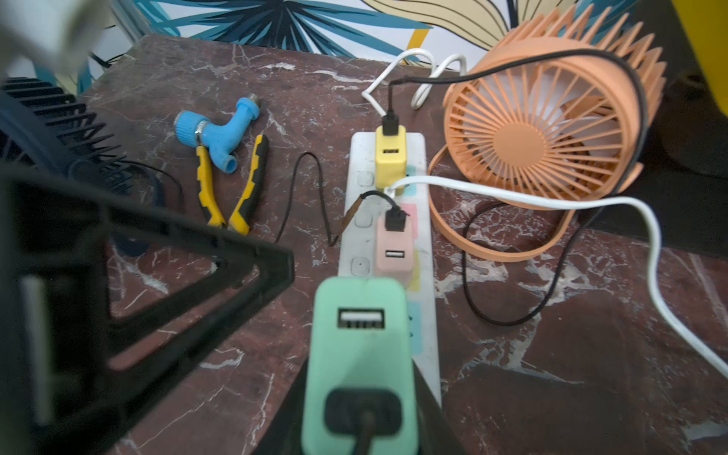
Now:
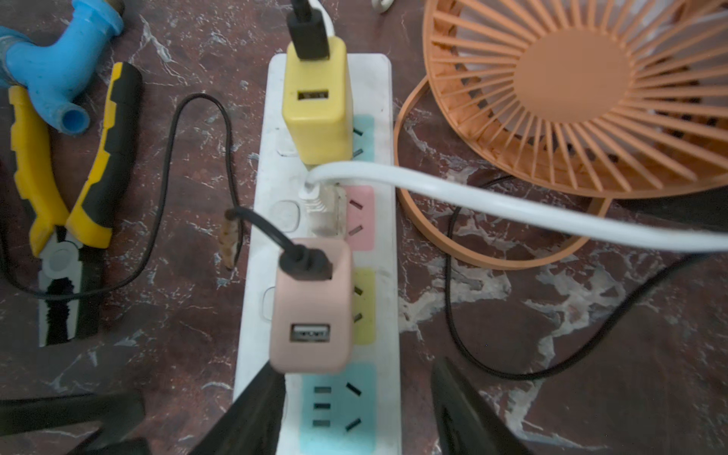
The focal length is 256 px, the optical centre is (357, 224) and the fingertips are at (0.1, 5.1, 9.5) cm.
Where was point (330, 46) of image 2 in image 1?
[399, 129]
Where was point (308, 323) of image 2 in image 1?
[393, 250]
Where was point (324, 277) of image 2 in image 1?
[401, 229]
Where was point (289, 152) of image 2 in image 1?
[365, 184]
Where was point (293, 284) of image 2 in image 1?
[385, 232]
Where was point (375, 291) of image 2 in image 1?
[419, 260]
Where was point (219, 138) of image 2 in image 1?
[314, 178]
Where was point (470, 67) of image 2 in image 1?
[471, 139]
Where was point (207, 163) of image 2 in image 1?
[307, 192]
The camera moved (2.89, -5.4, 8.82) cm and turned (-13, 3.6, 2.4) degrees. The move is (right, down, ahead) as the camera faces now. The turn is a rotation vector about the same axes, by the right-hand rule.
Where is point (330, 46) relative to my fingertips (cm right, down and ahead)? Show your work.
In image 1: (399, 129)
Lens distortion: small
Without the rotation = (399, 129) rotated by (13, -3.6, -2.4) degrees = (381, 55)
Shift in x = 381 − 330 = 51 px
Pixels from centre = 381 − 357 = 24 px
Depth = (focal length × move right − pixels from centre × move ahead) / shift = (256 × 2.89 − 24 × 8.82) / 51 = (739.84 − 211.68) / 51 = 528.16 / 51 = 10.4 cm
Right of the camera ≈ -1.1 cm
Down from the camera ≈ -6.8 cm
Offset = (right, down, depth) − fingertips = (-1.1, -6.8, 10.4) − (0.1, 5.1, 9.5) = (-1.2, -11.9, 0.9) cm
If I closed now, would that point be between the fingertips? no
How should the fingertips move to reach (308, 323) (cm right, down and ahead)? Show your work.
In image 1: (393, 250)
Lens distortion: small
Without the rotation = (393, 250) rotated by (13, -3.6, -2.4) degrees = (377, 190)
Shift in y = 190 − 323 = -133 px
Pixels from centre = 190 − 224 = -34 px
Depth = (focal length × move down − pixels from centre × move ahead) / shift = (256 × (-5.4) − (-34) × 8.82) / (-133) = (-1382.4 − (-299.88)) / (-133) = -1082.52 / (-133) = 8.1 cm
Right of the camera ≈ -1.6 cm
Down from the camera ≈ 2.9 cm
Offset = (right, down, depth) − fingertips = (-1.6, 2.9, 8.1) − (0.1, 5.1, 9.5) = (-1.7, -2.2, -1.4) cm
If I closed now, would that point be between the fingertips? no
